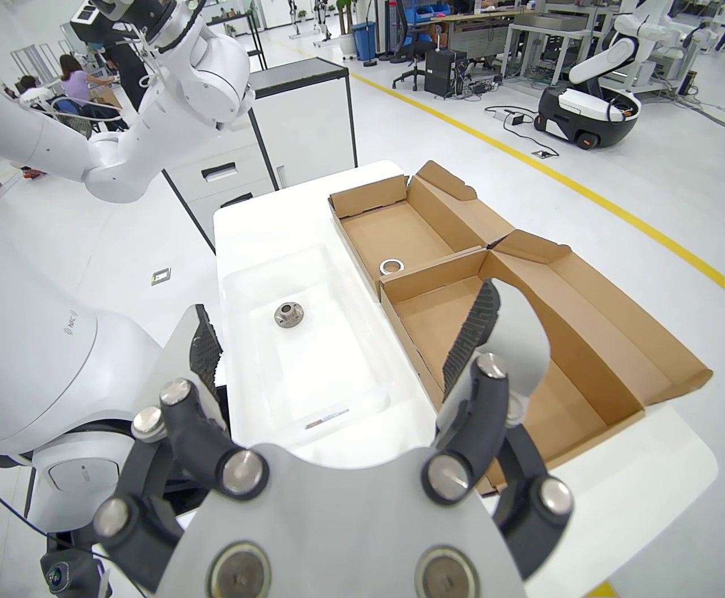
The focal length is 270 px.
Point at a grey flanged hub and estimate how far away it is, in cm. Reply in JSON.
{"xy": [288, 314], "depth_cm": 50.7}
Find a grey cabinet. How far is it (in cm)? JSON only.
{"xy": [295, 112], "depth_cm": 98.1}
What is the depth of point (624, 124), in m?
1.912
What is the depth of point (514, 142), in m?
2.230
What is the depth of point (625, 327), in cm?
46.1
